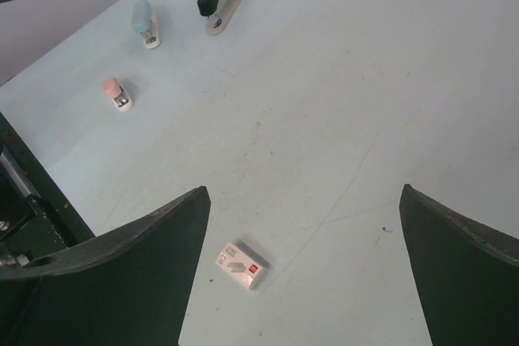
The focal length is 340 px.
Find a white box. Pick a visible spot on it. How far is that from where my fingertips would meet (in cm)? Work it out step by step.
Where the fingertips would meet: at (303, 194), depth ~ 14.9 cm
White box: at (235, 262), depth ~ 39.6 cm
Forward = object depth - fingertip depth = 39.6 - 14.9 = 24.7 cm
Right of the fingertips ~ -8.1 cm
Down from the fingertips ~ 10.6 cm
Straight-line distance = sqrt(forward**2 + right**2 + down**2) = sqrt(24.7**2 + (-8.1)**2 + 10.6**2) = 28.1 cm
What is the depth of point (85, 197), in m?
0.499
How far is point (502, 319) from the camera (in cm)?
7.2
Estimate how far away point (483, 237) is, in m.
0.090
